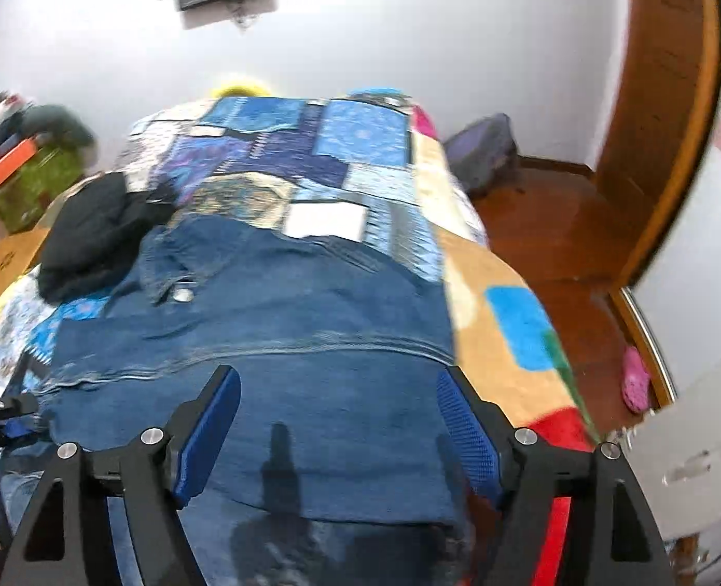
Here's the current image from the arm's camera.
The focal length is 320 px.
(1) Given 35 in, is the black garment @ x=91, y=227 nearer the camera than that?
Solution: Yes
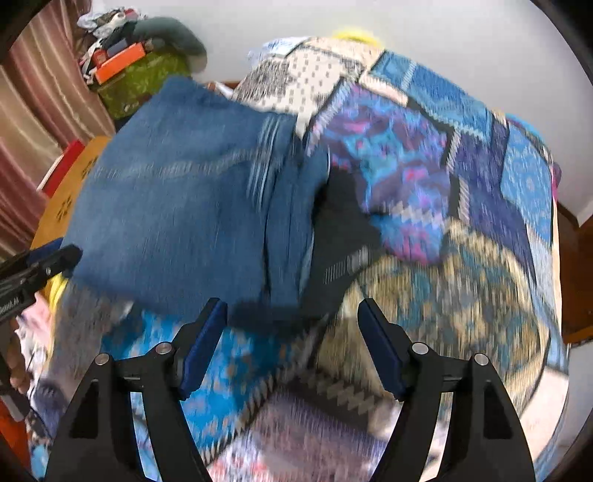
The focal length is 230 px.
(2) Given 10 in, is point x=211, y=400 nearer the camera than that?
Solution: Yes
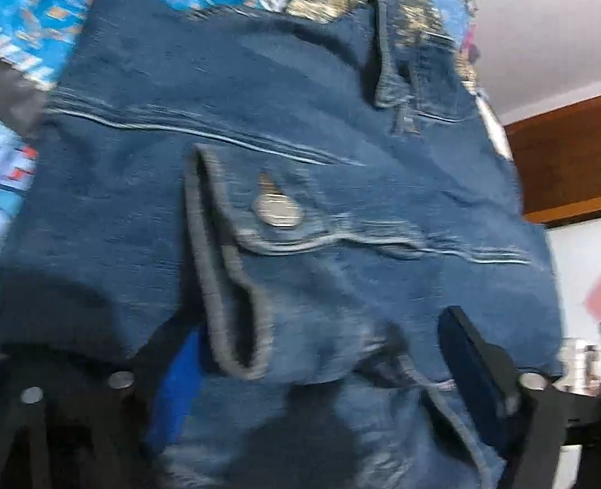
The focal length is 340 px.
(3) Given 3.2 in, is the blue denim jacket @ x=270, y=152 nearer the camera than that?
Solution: No
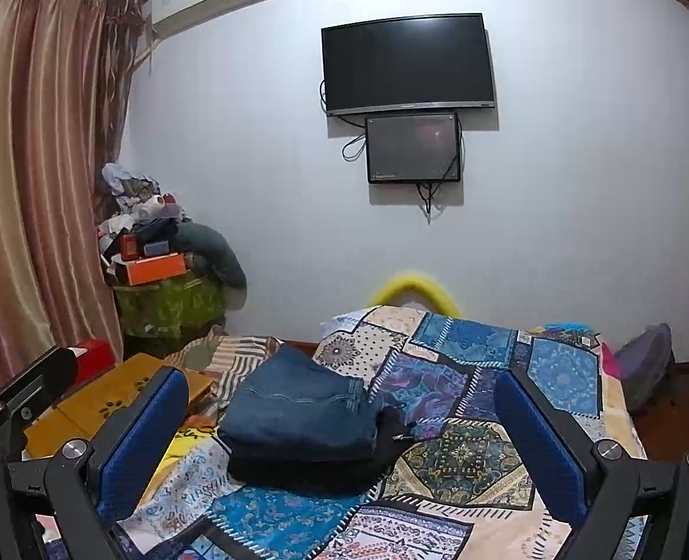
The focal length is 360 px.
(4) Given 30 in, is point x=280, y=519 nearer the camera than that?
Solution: Yes
